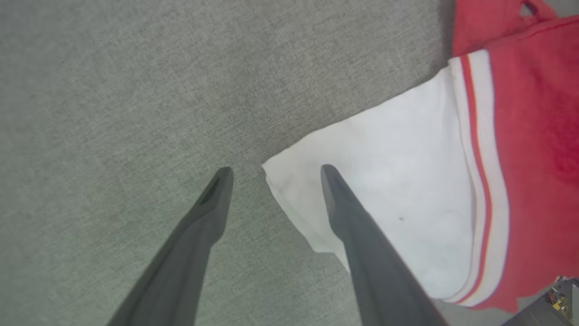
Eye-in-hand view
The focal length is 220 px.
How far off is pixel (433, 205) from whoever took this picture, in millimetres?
129 millimetres
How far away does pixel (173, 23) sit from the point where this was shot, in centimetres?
11.8 centimetres
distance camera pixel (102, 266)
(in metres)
0.126 metres
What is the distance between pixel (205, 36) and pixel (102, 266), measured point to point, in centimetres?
14.6 centimetres
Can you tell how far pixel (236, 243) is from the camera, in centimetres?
12.8 centimetres
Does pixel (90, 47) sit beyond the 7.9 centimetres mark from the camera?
yes
